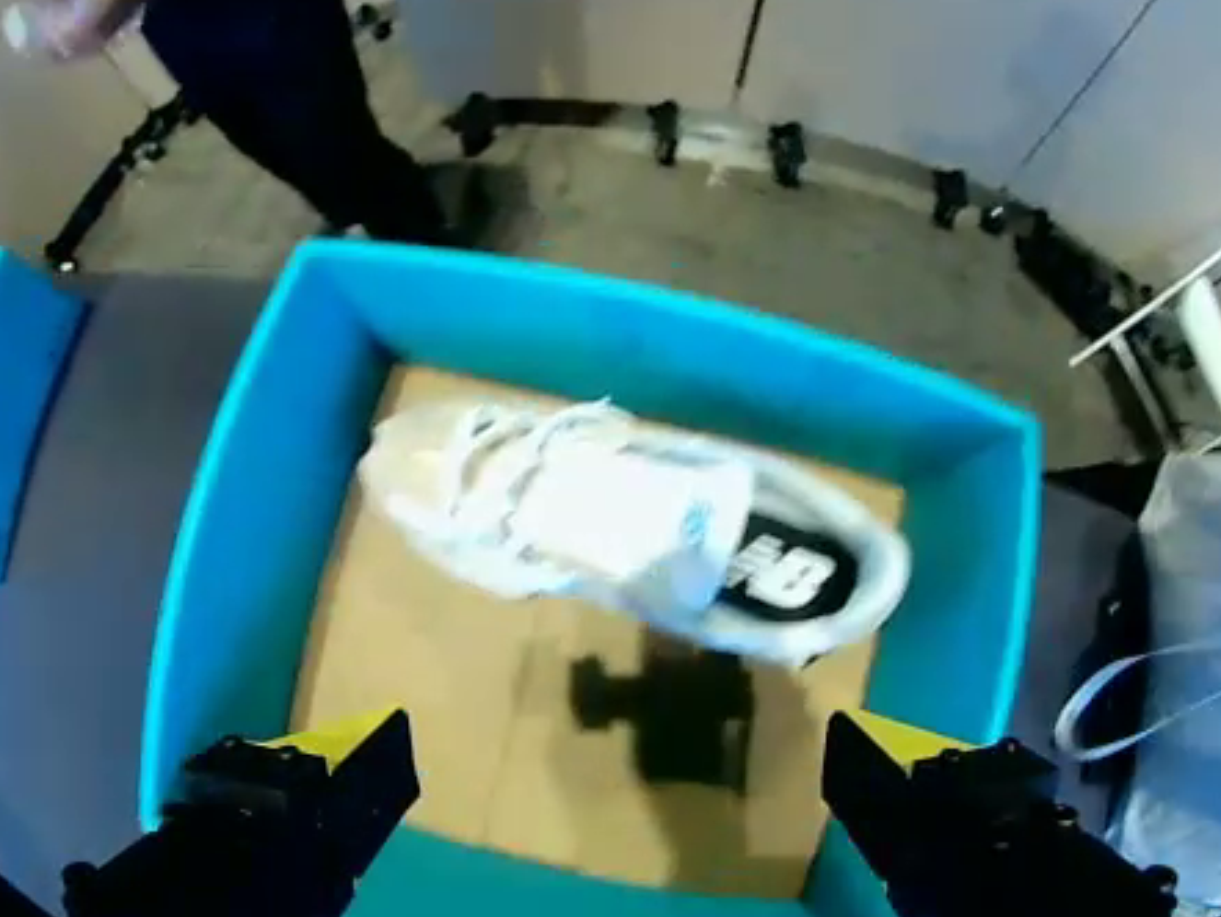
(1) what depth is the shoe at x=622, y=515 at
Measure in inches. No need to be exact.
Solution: ~10 in
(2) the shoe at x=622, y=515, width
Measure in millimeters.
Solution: ~83 mm
